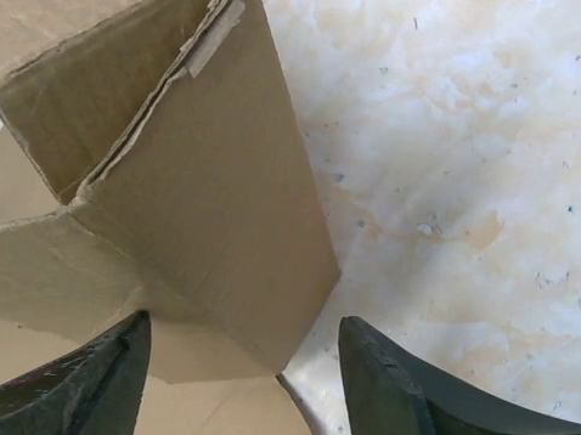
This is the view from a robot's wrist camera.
How far am I from the cardboard @ (136, 85), measured at the fingertips (inches)? Tell me briefly.
Answer: The cardboard @ (136, 85) sits 3.1 inches from the gripper's fingertips.
